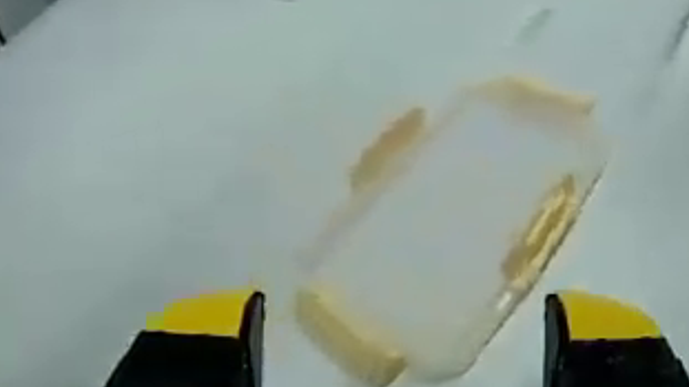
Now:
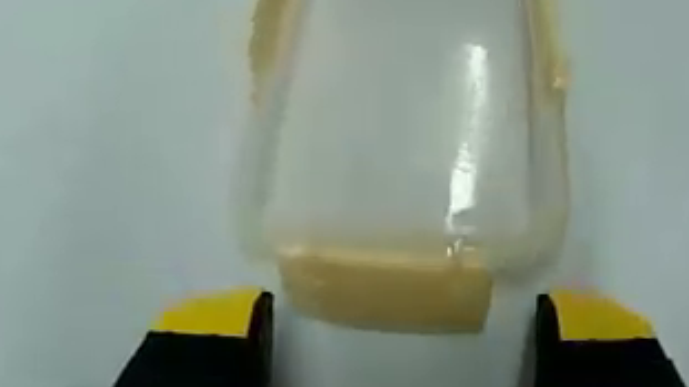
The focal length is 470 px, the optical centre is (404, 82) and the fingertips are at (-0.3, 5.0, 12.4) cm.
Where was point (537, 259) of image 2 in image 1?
[443, 373]
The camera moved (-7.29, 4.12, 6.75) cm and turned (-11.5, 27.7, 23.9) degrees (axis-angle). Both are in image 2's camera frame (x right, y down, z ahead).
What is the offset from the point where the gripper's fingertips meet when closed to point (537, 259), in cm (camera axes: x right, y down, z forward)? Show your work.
Match in image 1: (443, 373)
Lens distortion: too large to triangulate
Estimated depth ≈ 13.6 cm
Right of the camera ≈ 4.2 cm
Down from the camera ≈ 5.6 cm
Offset = (right, down, depth) - fingertips = (4.2, 5.6, 13.6) - (-0.3, 5.0, 12.4) = (4.5, 0.6, 1.2) cm
Between the fingers? maybe
